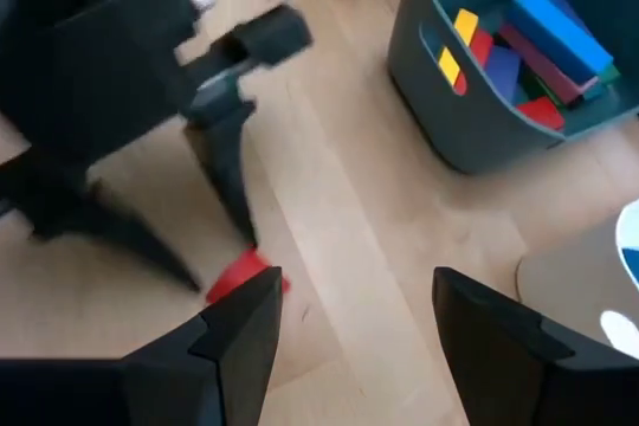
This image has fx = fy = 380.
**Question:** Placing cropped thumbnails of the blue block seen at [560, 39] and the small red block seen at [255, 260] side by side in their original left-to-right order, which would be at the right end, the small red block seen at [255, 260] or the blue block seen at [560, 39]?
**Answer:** The blue block

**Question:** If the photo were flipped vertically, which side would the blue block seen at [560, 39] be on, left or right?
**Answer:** Right

